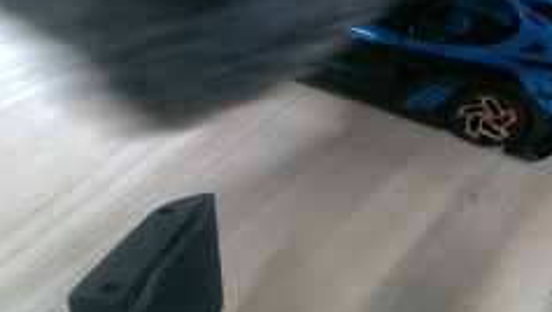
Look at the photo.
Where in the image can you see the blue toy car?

x=478, y=59

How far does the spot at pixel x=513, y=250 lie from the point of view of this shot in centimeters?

12.9 centimetres

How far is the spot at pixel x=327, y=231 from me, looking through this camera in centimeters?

13.2 centimetres

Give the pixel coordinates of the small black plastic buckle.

Not in this picture

